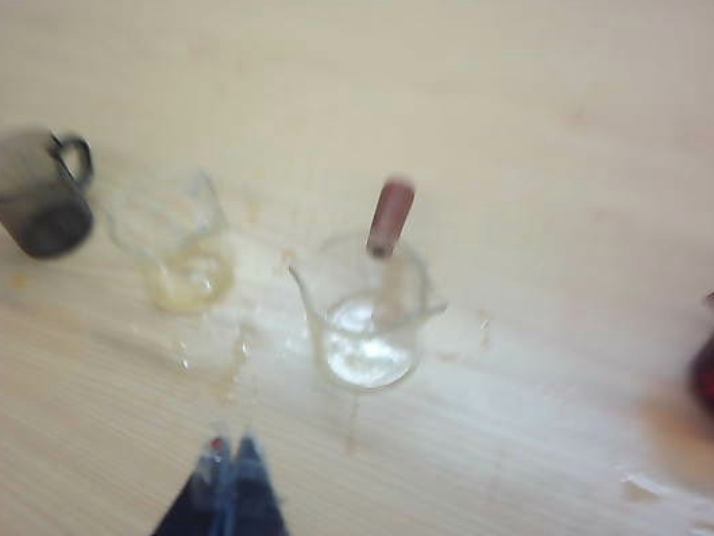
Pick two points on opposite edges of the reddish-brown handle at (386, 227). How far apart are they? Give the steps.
Actual span ~ 4.9 cm
Edge pixels: (376, 258), (403, 178)
Span in pixels = sqrt((403 - 376)**2 + (258 - 178)**2) = 84 px
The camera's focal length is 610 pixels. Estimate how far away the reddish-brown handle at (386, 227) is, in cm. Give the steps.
Distance = focal length * actual span / span in pixels = 610 * 4.9 / 84 = 35.6 cm
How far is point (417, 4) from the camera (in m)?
0.53
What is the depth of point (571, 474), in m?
0.28
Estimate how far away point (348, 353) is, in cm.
33.1
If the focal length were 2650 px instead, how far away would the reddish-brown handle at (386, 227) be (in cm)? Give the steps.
Distance = focal length * actual span / span in pixels = 2650 * 4.9 / 84 = 154.6 cm
